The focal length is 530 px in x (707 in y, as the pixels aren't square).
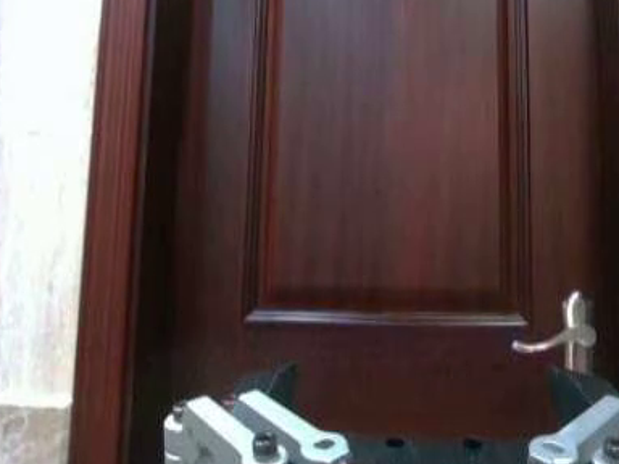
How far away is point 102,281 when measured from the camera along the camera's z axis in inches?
31.02

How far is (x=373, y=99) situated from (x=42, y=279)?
1.738ft

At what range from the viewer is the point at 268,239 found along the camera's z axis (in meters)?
0.86

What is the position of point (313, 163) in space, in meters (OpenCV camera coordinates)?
(0.010, -0.084, 0.857)

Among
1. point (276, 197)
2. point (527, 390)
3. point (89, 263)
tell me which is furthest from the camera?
point (276, 197)

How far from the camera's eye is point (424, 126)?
0.82m

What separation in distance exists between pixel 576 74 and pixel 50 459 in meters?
0.87

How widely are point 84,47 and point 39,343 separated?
338 mm

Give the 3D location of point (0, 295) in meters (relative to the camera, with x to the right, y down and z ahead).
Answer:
(-0.440, 0.068, 0.847)

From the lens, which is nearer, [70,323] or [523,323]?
[523,323]

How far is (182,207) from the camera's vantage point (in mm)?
889

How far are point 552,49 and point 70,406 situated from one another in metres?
0.81

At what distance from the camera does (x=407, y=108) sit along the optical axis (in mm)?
829

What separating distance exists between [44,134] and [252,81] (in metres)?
0.31

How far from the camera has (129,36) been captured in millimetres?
825

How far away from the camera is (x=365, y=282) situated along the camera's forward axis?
0.82 meters

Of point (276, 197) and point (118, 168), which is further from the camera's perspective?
point (276, 197)

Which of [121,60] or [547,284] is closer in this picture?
[547,284]

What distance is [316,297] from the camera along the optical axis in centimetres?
83.5

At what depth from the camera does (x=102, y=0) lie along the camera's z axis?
2.776ft

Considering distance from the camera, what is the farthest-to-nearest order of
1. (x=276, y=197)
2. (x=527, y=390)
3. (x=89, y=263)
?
(x=276, y=197) > (x=89, y=263) > (x=527, y=390)

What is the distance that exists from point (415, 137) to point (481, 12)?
0.19 meters

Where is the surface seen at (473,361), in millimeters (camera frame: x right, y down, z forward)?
(246, 146, 766)
